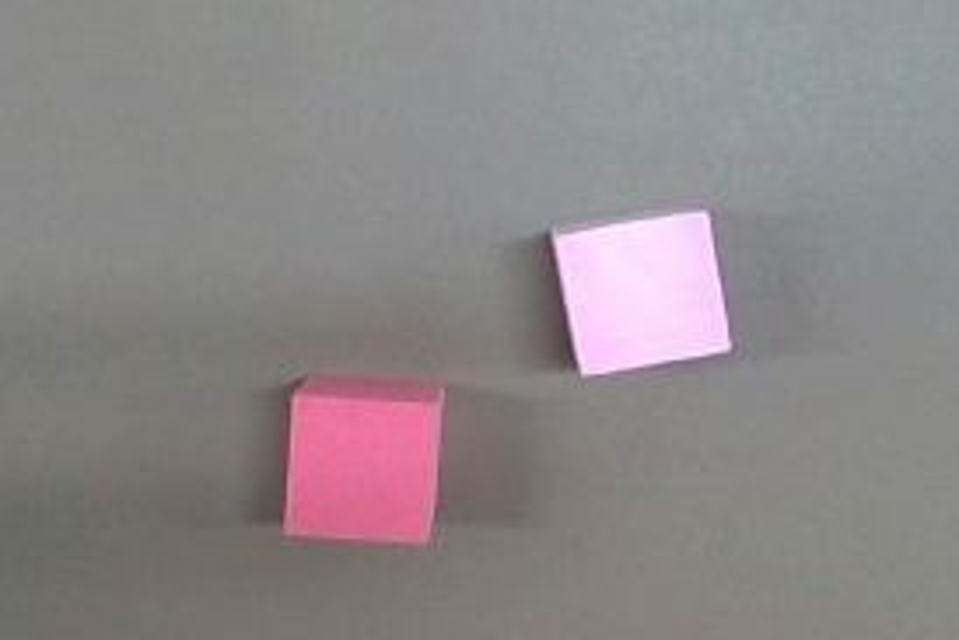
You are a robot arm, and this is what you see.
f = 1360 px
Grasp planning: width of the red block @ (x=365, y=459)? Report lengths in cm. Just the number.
6.3
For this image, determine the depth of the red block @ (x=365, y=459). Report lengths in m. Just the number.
0.559
